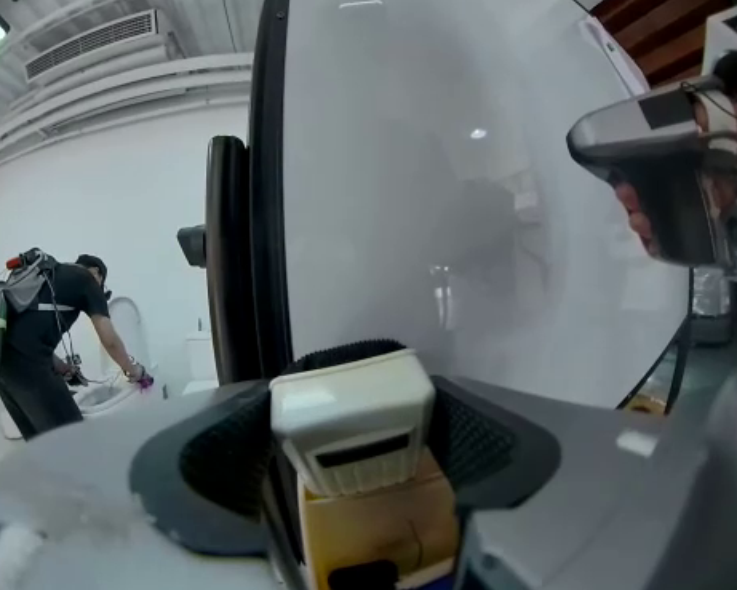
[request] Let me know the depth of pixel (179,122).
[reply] About 1364 millimetres
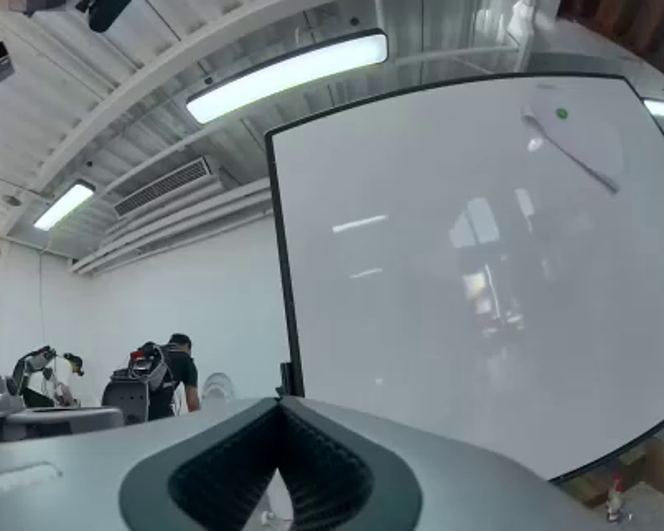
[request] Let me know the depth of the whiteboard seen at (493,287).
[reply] About 430 millimetres
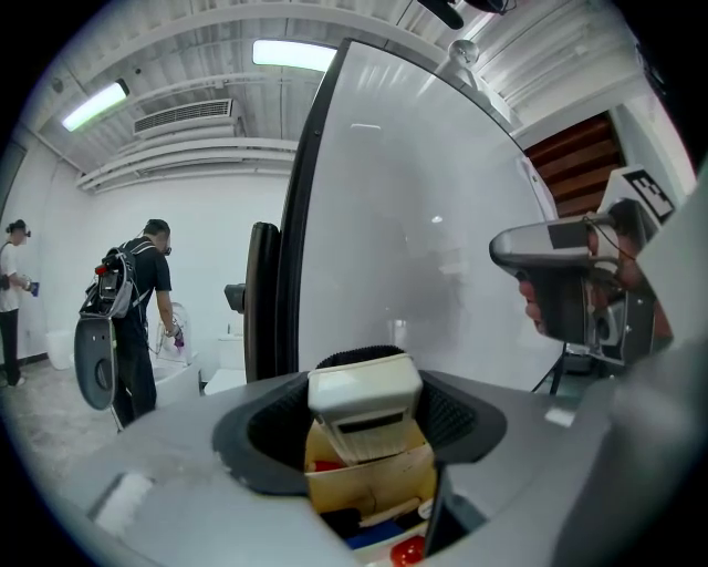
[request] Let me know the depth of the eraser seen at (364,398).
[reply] About 79 millimetres
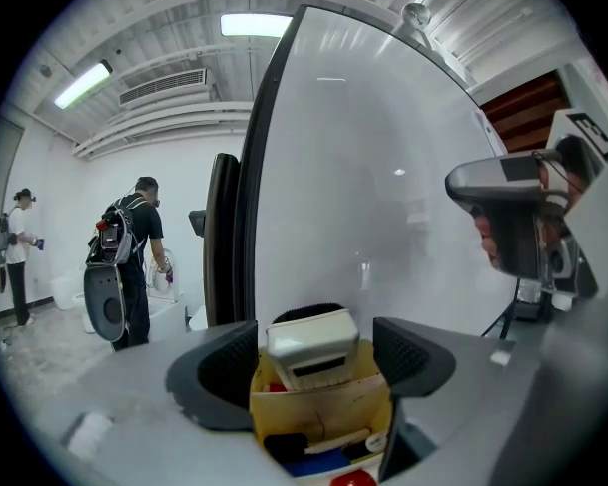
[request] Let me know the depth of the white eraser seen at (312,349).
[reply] About 76 millimetres
